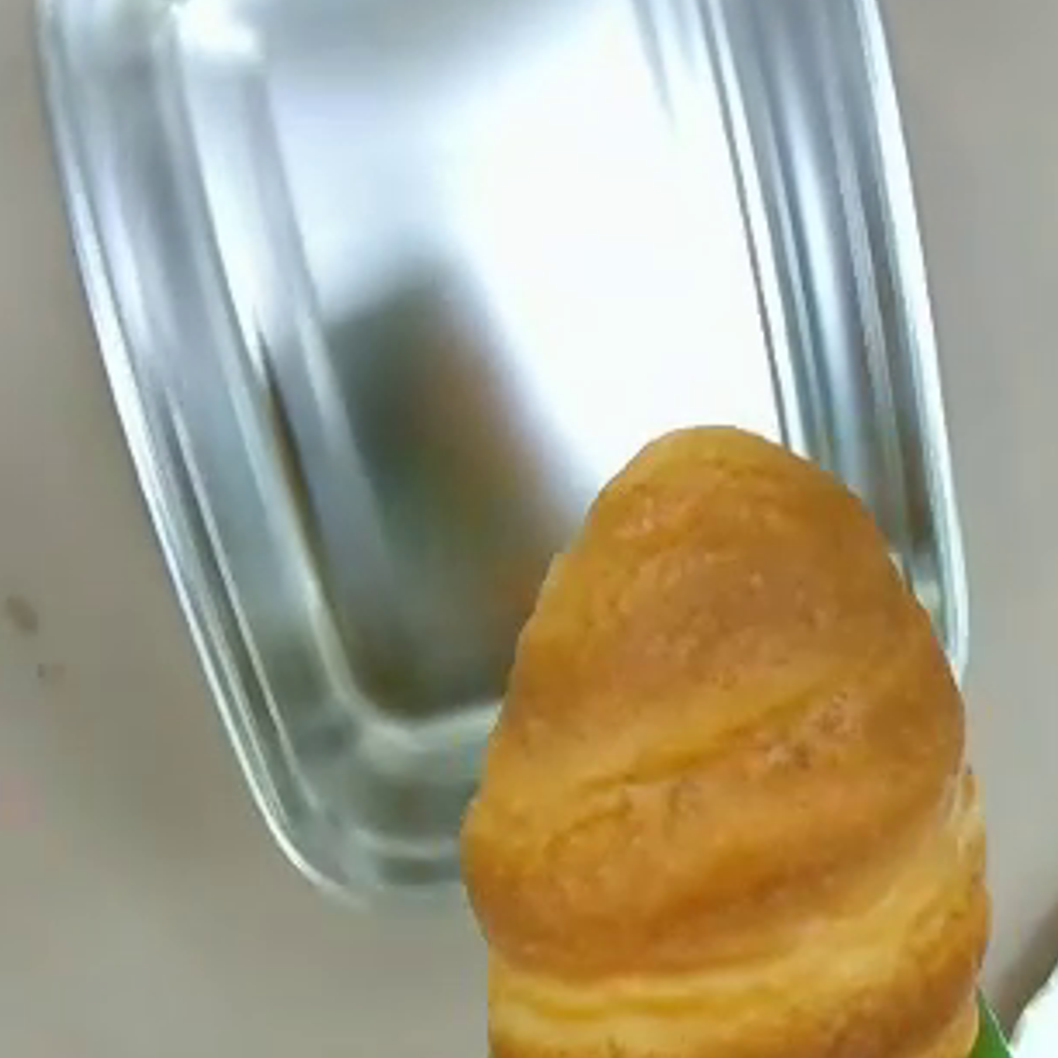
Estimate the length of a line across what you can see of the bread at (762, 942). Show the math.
Real span ≈ 4.7 cm
Endpoints: (489, 942), (983, 942)
Apparent span = 983 - 489 = 494 px
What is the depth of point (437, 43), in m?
0.210
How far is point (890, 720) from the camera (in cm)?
10.7
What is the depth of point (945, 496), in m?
0.208
